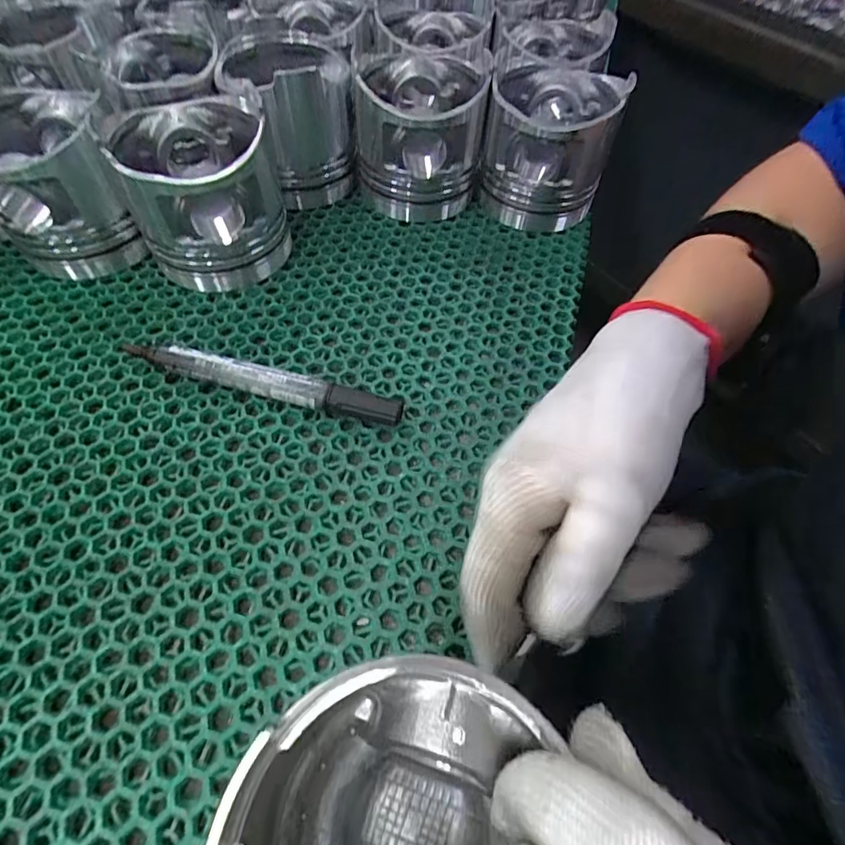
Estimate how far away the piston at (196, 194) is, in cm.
30.1
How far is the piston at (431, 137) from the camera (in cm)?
35.5
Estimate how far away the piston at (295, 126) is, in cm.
35.5
